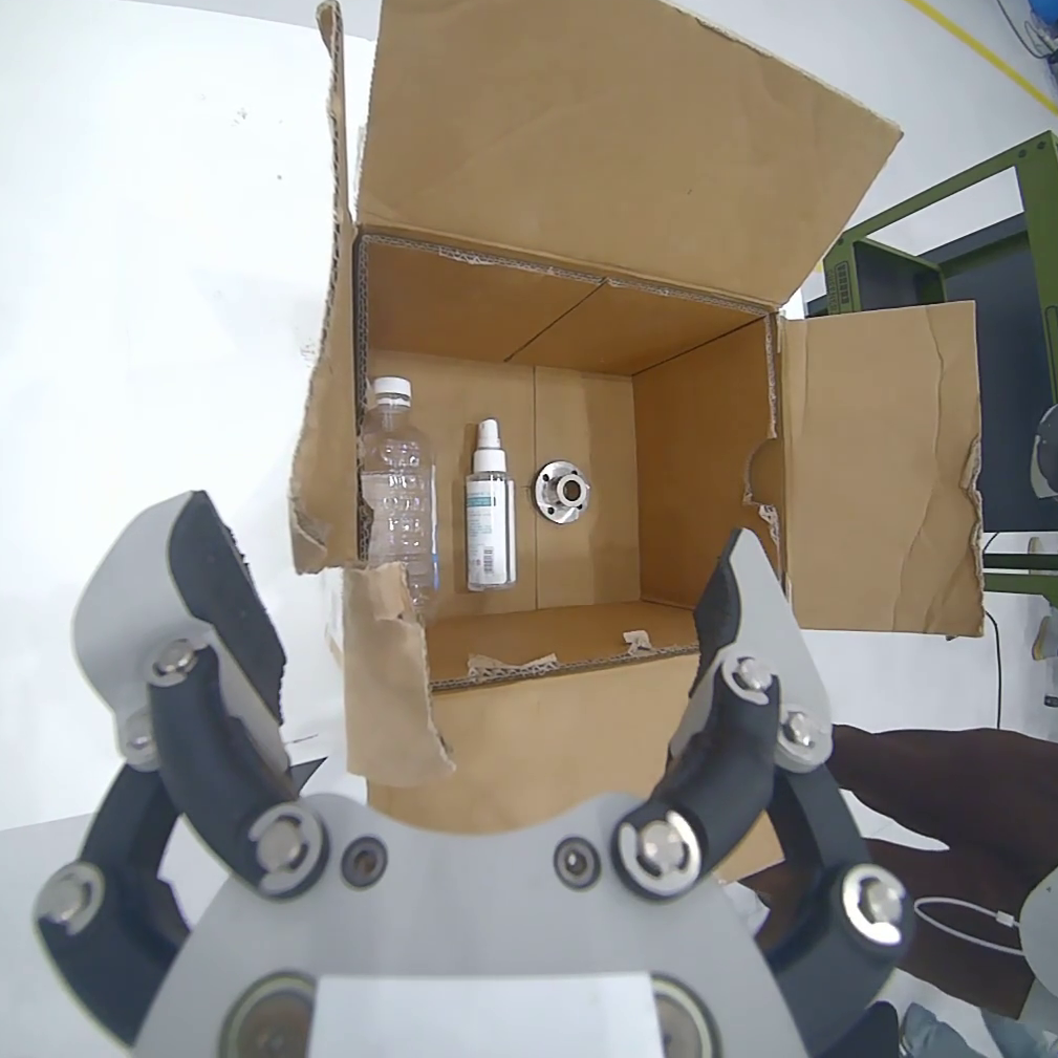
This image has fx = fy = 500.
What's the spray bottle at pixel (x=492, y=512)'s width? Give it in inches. 1.6 inches.
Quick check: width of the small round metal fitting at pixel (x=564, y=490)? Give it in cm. 5.3 centimeters.
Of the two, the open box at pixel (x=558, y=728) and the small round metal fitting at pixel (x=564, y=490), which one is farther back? The small round metal fitting.
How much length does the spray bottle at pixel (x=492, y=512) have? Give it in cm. 14.1 centimeters.
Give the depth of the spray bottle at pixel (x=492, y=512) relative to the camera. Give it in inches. 15.8 inches.
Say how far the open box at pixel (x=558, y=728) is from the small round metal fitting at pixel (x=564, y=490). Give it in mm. 239 millimeters.
